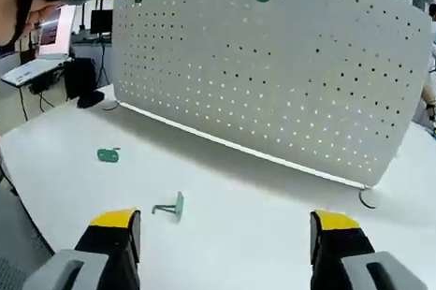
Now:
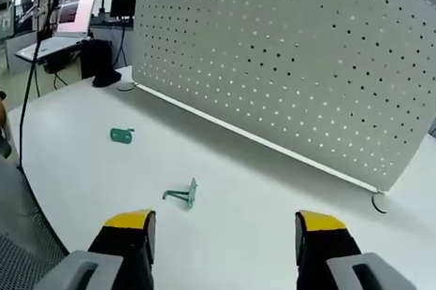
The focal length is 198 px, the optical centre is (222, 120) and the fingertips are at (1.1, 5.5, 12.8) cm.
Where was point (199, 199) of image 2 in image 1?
[187, 210]
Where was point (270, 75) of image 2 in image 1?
[247, 84]
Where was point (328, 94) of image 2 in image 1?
[305, 98]
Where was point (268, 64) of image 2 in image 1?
[243, 74]
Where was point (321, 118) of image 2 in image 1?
[300, 122]
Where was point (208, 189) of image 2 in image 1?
[195, 200]
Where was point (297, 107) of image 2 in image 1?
[276, 113]
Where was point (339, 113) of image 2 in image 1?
[317, 116]
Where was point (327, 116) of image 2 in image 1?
[306, 120]
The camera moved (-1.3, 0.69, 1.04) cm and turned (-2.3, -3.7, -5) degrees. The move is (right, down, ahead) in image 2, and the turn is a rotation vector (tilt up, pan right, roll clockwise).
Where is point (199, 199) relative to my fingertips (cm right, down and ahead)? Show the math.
Match in image 1: (187, 210)
Lens distortion: small
Corrected for the turn = (187, 210) rotated by (2.3, 3.7, 5) degrees = (193, 197)
Disparity in x = 193 - 199 = -6 px, too small to triangulate
Estimated depth ≈ 25.9 cm
Right of the camera ≈ -3.1 cm
Down from the camera ≈ 10.9 cm
From the fingertips = (right, down, depth) - fingertips = (-3.1, 10.9, 25.9) - (1.1, 5.5, 12.8) = (-4.2, 5.4, 13.1) cm
Would the fingertips close on that exact spot? no
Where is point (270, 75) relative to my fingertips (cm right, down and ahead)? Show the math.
Match in image 1: (247, 84)
Lens distortion: small
Corrected for the turn = (247, 84) rotated by (2.3, 3.7, 5) degrees = (264, 78)
Disparity in x = 264 - 270 = -6 px, too small to triangulate
Estimated depth ≈ 33.8 cm
Right of the camera ≈ 8.6 cm
Down from the camera ≈ -8.0 cm
From the fingertips = (right, down, depth) - fingertips = (8.6, -8.0, 33.8) - (1.1, 5.5, 12.8) = (7.5, -13.5, 21.0) cm
Would the fingertips close on that exact spot? no
